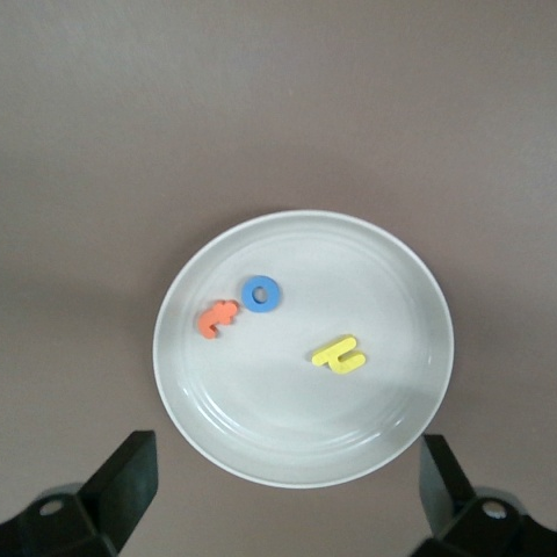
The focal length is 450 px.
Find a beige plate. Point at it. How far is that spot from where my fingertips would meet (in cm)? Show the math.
Where the fingertips would meet: at (292, 443), depth ≈ 16.4 cm
Beige plate: at (296, 418), depth ≈ 33.0 cm
Ahead = object depth − fingertip depth = 33.0 − 16.4 = 16.6 cm
Right of the fingertips ≈ -0.8 cm
Down from the fingertips ≈ 4.2 cm
Straight-line distance = √(ahead² + right² + down²) = √(16.6² + (-0.8)² + 4.2²) = 17.1 cm
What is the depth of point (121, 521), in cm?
12.3
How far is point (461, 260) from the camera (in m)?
0.312
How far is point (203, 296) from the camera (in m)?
0.299
